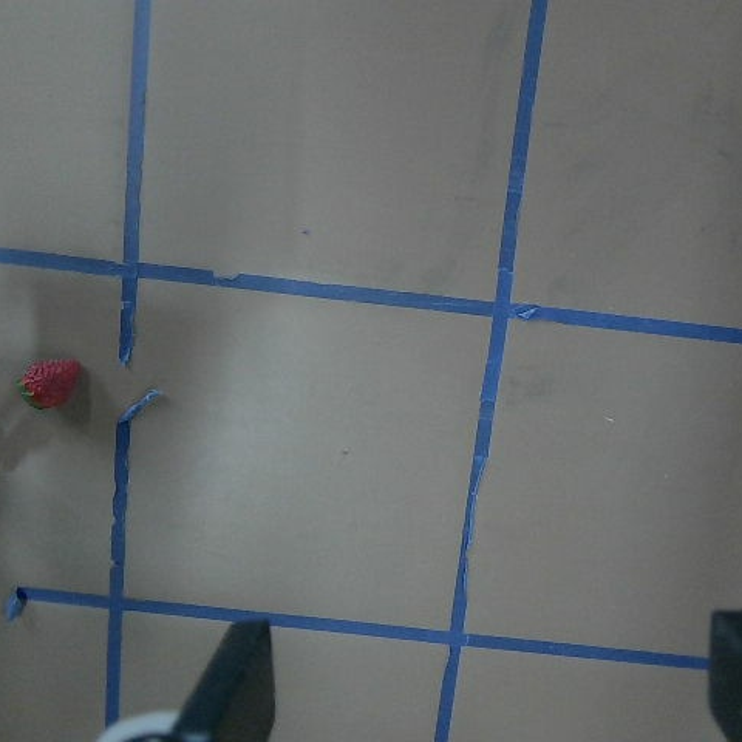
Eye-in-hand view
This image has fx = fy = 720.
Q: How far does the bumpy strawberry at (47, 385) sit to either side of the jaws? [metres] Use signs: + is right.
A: -0.260
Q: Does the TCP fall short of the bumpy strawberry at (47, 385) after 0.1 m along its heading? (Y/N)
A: Y
